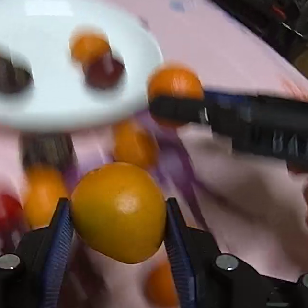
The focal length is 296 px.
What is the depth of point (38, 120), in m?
0.21
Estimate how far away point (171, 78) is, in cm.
18.3
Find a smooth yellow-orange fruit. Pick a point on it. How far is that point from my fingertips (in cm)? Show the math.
Where the fingertips would meet: pixel (116, 211), depth ≈ 13.1 cm
Smooth yellow-orange fruit: pixel (120, 212), depth ≈ 10.8 cm
Ahead = object depth - fingertip depth = 10.8 - 13.1 = -2.3 cm
Right of the fingertips ≈ 0.1 cm
Down from the fingertips ≈ -0.6 cm
Distance = √(ahead² + right² + down²) = √((-2.3)² + 0.1² + (-0.6)²) = 2.4 cm
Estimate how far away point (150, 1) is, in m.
0.48
